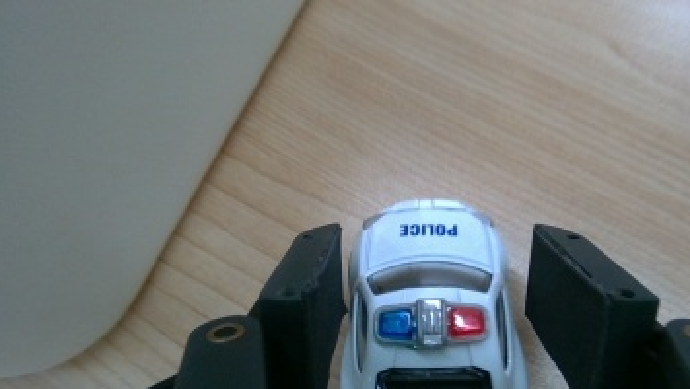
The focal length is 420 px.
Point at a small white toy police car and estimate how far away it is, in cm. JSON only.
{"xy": [432, 374], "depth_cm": 7.6}
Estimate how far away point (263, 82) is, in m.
0.151
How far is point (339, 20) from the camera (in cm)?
15.8
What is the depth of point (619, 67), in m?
0.142
